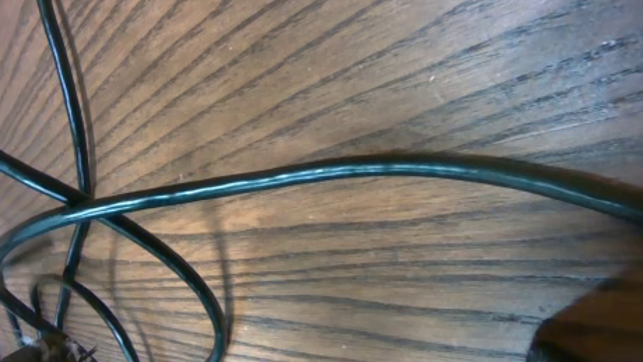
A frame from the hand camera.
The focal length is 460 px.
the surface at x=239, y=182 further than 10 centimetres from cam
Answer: yes
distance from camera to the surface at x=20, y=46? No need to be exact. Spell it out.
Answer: nineteen centimetres
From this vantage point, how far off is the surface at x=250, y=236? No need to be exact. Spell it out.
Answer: fourteen centimetres
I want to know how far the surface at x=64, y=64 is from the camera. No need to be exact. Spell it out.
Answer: seventeen centimetres
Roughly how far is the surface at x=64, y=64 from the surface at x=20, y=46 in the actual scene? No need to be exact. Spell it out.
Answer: four centimetres
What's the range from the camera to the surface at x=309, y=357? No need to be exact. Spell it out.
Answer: fourteen centimetres
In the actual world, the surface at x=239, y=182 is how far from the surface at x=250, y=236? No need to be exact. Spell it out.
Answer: two centimetres
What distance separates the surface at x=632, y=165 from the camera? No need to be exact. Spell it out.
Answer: eight centimetres
